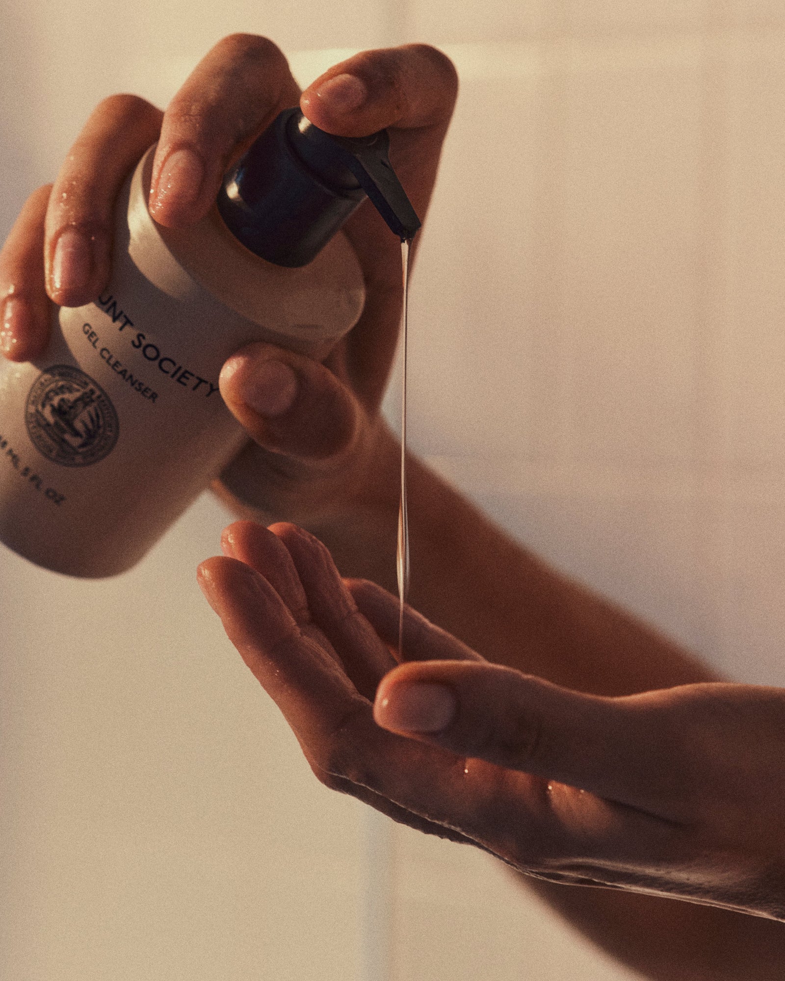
The distance between the lens and the pump nozzle at (308, 189) is twenty-seven centimetres.
Of the bottle shoulder at (245, 273) and the spot at pixel (595, 681), the camera is farther from the spot at pixel (595, 681).
Taking depth into account, the bottle shoulder at (245, 273) and the pump nozzle at (308, 189) are two centimetres apart.
Looking through the camera, the spot at pixel (65, 343) is about twenty-nine centimetres away.
A string stretched from the spot at pixel (595, 681) to the spot at pixel (759, 488) would measure seven centimetres.
